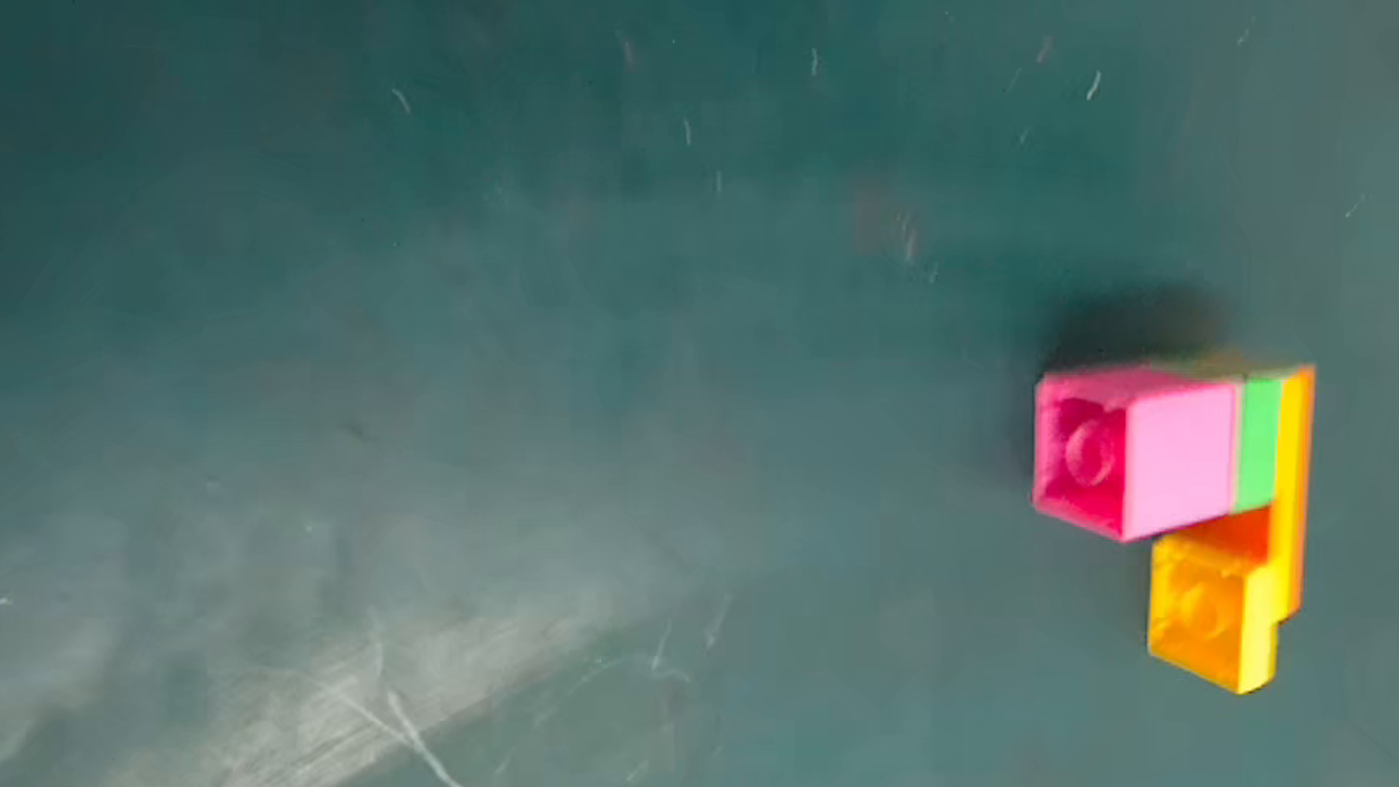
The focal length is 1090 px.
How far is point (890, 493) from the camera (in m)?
0.251
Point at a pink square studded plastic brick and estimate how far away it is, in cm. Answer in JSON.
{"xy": [1136, 437], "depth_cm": 24.8}
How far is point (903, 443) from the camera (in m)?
0.251
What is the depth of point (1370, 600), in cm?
36.4
